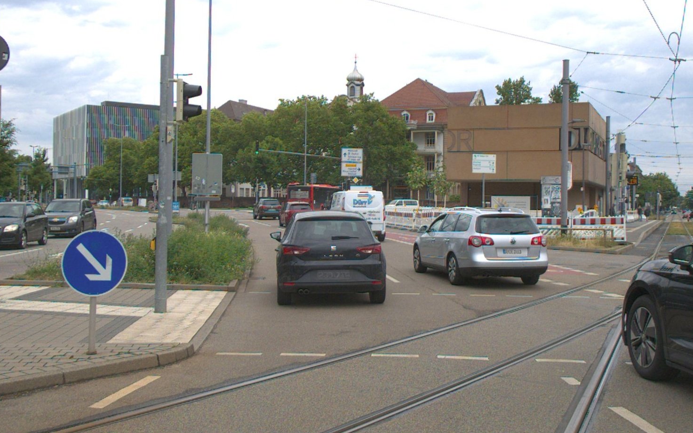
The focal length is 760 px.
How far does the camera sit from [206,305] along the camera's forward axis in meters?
12.2

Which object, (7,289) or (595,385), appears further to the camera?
(7,289)

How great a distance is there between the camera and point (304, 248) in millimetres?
11163

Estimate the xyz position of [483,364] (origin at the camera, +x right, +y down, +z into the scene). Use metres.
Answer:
(1.36, 1.40, 7.58)

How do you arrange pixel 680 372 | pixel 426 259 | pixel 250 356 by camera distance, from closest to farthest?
pixel 680 372
pixel 250 356
pixel 426 259

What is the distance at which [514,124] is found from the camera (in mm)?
48830

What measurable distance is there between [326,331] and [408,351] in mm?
1718

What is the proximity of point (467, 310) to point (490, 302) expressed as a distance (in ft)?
3.36

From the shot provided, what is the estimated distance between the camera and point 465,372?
7234 mm

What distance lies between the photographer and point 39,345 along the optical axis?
844 cm

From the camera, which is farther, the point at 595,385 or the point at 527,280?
the point at 527,280

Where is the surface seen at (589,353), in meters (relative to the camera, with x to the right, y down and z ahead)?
(2.62, 1.41, 8.23)

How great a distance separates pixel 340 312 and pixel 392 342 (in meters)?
2.68

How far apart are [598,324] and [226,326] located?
501cm

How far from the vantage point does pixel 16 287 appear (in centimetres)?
1330

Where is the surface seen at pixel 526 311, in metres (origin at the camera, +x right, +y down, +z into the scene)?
(2.74, 1.37, 11.56)

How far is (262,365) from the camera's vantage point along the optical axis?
754 centimetres

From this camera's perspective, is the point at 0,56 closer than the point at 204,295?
Yes

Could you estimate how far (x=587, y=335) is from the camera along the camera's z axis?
9629 millimetres

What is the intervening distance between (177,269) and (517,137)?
122 feet

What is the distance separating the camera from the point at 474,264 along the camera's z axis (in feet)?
46.5

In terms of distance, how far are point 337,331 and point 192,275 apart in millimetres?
5930

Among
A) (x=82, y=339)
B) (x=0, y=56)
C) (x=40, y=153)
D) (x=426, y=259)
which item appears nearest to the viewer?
(x=82, y=339)
